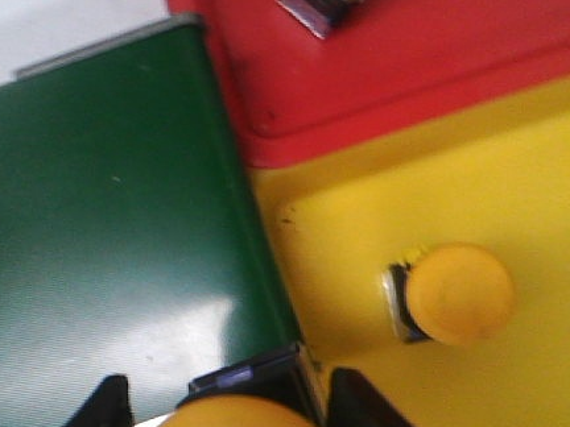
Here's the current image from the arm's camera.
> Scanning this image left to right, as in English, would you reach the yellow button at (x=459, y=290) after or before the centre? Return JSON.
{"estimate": "after"}
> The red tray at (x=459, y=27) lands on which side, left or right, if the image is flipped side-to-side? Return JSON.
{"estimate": "left"}
